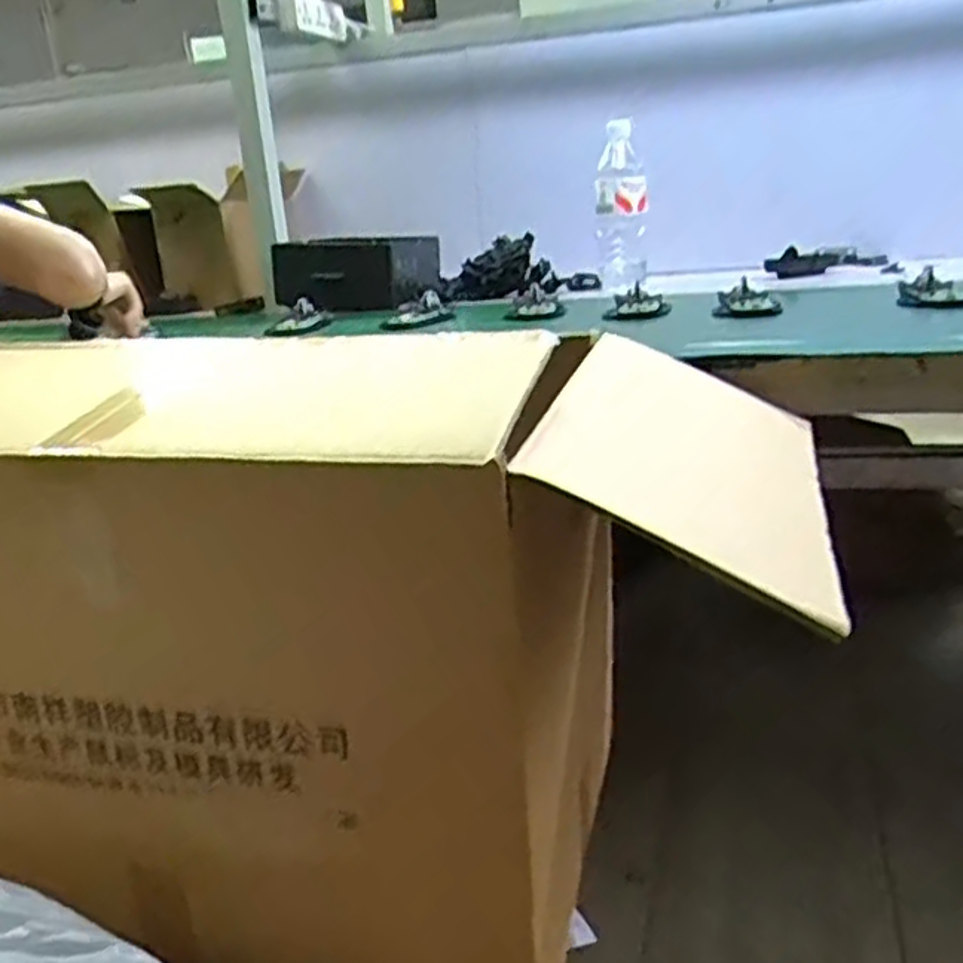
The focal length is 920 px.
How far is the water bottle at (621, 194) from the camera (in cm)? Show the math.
Edges: (621, 118), (621, 291)
True size ~ 25.2 cm
Size in the image = 291 - 118 = 173 px
Distance from the camera = focal length * true size / size in the image = 920 * 25.2 / 173 = 134.0 cm
